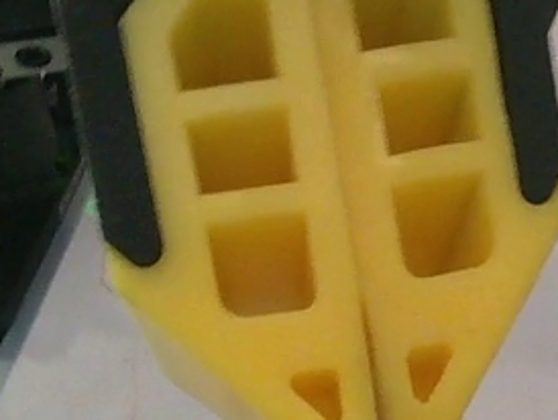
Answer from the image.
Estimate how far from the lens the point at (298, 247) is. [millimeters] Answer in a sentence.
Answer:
I'd say 86 mm.
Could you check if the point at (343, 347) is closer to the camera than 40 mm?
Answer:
No.
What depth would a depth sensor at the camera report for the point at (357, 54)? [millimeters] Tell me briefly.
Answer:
Approximately 86 mm.
